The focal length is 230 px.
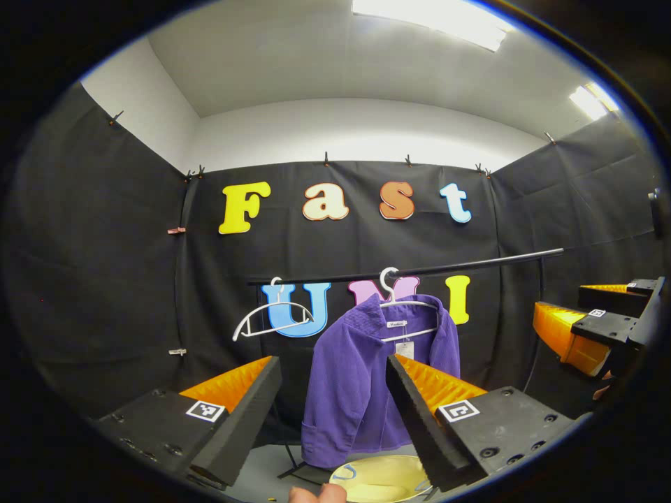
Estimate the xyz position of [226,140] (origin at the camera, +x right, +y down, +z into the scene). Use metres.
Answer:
(-0.936, -1.102, 1.546)

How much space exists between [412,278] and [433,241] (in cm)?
26.1

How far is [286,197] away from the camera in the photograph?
1115 millimetres

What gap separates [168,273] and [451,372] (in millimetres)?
1249

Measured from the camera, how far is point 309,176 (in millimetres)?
1157

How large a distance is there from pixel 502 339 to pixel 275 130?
2.368 metres

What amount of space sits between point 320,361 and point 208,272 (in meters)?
0.849

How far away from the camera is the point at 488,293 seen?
1031 mm

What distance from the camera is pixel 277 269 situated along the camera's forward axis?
1.038 m

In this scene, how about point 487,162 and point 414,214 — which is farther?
point 487,162

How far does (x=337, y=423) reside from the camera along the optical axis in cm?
38.2

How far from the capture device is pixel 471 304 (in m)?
1.019

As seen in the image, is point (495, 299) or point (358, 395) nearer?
point (358, 395)

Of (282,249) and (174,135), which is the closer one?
(282,249)

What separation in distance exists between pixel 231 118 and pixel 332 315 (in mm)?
2124

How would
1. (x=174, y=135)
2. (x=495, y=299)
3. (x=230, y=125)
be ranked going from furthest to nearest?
(x=230, y=125)
(x=174, y=135)
(x=495, y=299)

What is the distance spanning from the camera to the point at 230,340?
962 mm

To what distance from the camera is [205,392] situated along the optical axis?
0.081 meters

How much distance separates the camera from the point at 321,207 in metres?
1.120

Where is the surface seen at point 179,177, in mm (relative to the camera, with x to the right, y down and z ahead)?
(-904, -498, 1005)

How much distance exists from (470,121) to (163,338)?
10.197 feet

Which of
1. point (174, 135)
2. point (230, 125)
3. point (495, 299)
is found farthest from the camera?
point (230, 125)

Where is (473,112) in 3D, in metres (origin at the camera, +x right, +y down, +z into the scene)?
(1.535, -1.762, 1.656)
